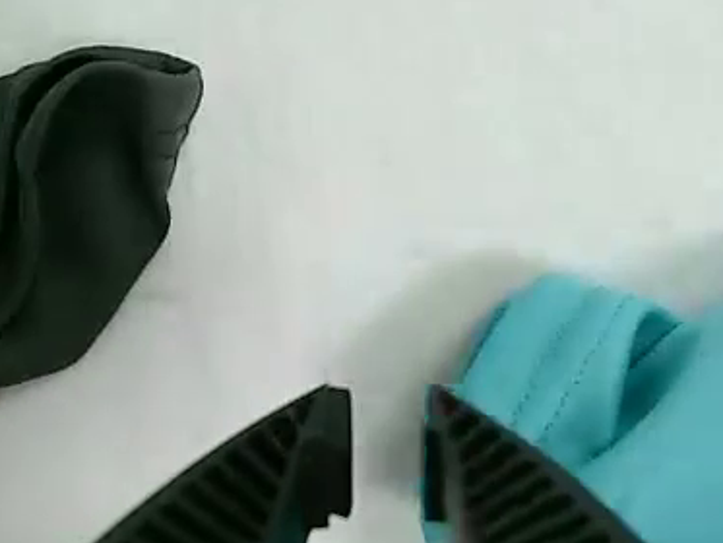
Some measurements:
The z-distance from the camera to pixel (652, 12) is 0.197 m.
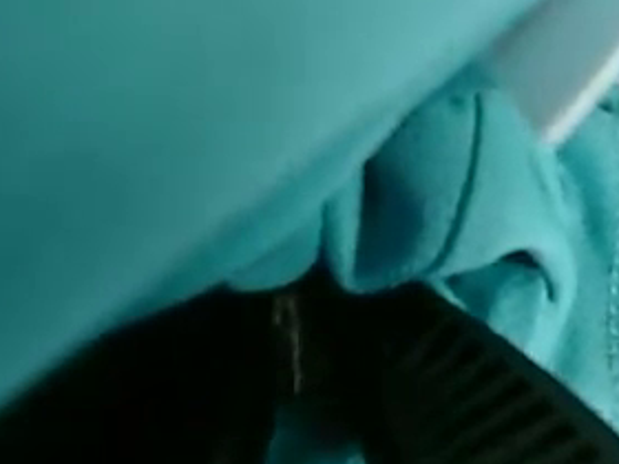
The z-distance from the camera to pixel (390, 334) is 0.111 m.
